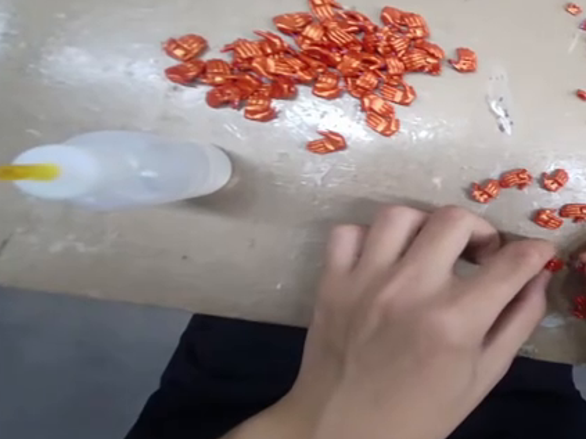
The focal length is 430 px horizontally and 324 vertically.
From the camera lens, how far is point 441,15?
7.92 inches

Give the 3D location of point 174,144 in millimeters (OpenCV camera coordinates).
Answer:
(-46, -43, 218)

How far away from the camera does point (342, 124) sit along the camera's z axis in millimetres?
225

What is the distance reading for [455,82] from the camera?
0.21m

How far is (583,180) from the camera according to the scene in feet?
0.67

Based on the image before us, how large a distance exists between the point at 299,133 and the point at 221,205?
0.187 ft

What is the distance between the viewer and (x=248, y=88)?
22.4cm

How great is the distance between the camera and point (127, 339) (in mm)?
1248

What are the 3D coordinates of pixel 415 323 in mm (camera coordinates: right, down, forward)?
(44, 53, 172)

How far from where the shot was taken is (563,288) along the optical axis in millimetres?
221

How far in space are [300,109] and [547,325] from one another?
0.20 meters

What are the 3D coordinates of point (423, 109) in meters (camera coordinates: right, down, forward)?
(0.060, -0.074, 0.215)

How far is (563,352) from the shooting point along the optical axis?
22.9 cm

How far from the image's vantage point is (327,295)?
21.6cm
